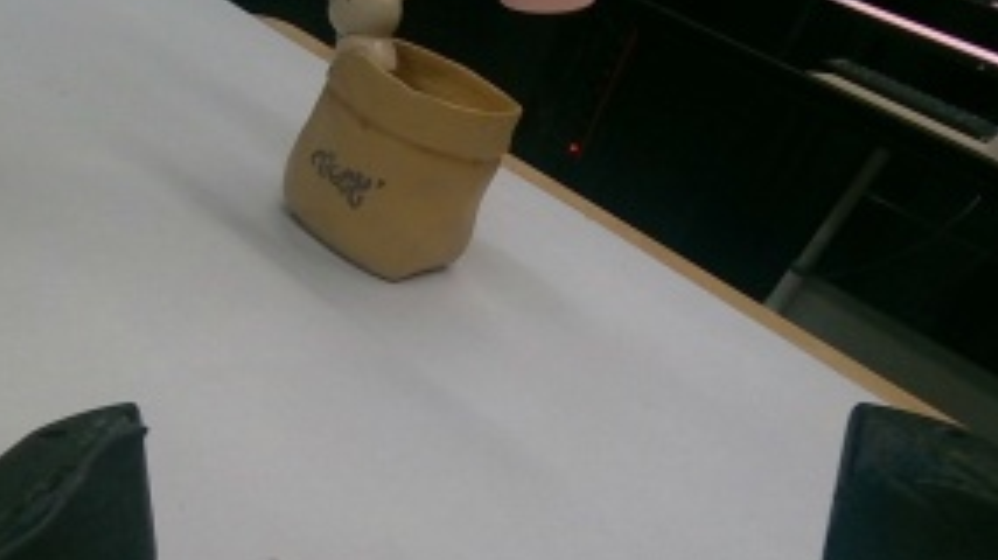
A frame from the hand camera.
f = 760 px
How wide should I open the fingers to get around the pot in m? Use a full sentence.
A grasp on the pot requires a jaw opening of about 0.075m.
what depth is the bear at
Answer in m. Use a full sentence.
The range from the camera to the bear is 0.281m.
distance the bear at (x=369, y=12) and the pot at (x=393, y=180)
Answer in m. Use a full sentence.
The 3D distance between the bear and the pot comes to 0.061m.
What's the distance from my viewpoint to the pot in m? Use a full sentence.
The camera sees the pot at a depth of 0.293m.
